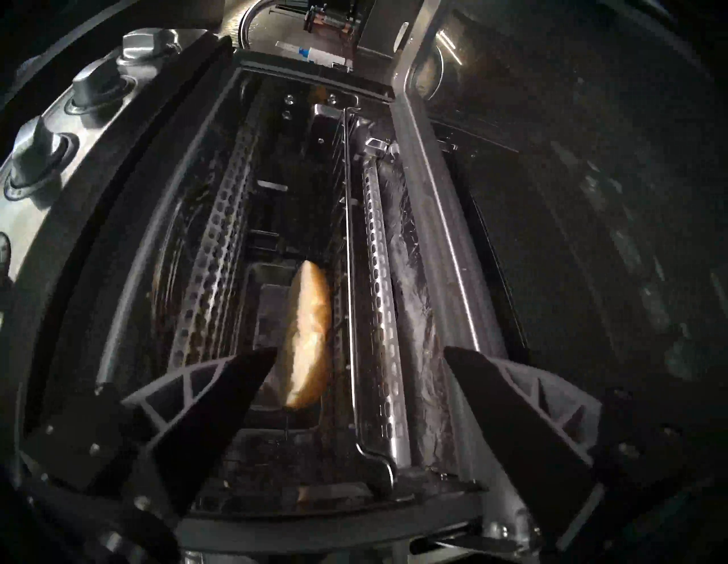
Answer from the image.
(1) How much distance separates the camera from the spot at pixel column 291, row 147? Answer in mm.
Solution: 302 millimetres
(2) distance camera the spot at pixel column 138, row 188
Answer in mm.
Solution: 128 millimetres
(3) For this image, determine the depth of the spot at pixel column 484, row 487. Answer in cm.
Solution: 10.2 centimetres
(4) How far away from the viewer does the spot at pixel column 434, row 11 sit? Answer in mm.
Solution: 199 millimetres
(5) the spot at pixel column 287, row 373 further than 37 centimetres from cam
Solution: no
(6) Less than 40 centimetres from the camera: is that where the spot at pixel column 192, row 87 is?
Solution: yes
